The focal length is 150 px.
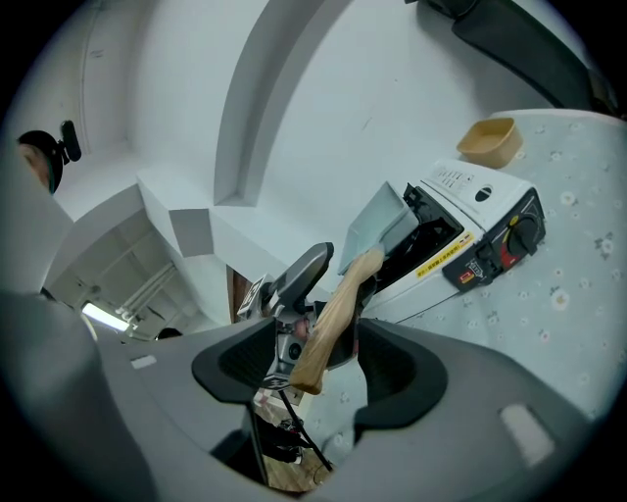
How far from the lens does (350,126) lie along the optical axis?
403 millimetres

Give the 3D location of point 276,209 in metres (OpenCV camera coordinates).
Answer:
(-0.194, -0.194, 0.719)

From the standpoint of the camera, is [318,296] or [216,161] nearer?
[216,161]

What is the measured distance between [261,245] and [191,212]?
39.7cm

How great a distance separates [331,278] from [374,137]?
59.5 centimetres

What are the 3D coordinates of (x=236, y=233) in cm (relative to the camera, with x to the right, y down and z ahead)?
(-37.3, -6.5, 65.0)

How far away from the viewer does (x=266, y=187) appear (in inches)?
26.06

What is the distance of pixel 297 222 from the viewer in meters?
0.721

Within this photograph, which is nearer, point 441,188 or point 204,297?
point 441,188

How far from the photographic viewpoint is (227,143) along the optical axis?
0.473 m

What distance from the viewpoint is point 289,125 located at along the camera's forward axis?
457 millimetres

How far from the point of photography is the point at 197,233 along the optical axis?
0.699 meters

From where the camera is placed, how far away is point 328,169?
0.518 m

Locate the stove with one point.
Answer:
(469,220)

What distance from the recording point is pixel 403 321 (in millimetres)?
214

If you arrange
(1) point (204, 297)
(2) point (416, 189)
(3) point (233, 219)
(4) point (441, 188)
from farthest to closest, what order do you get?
(1) point (204, 297) → (3) point (233, 219) → (2) point (416, 189) → (4) point (441, 188)

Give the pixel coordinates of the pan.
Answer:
(376, 229)

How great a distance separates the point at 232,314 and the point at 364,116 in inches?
118.43

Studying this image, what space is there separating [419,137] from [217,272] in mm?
1656
